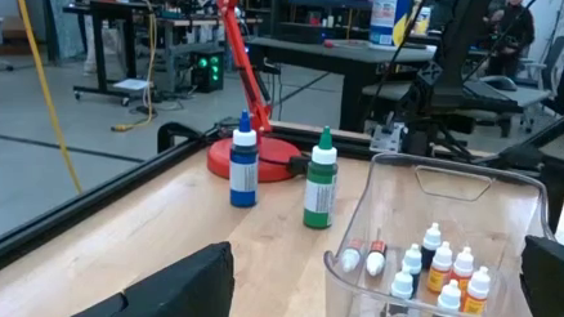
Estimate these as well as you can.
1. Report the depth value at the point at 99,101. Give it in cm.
372.4
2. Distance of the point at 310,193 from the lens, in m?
0.471
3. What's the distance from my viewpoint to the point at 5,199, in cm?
211.5
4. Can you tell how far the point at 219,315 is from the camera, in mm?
96
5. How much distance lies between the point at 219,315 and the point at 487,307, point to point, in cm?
34.7
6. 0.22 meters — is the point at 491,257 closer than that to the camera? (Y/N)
N
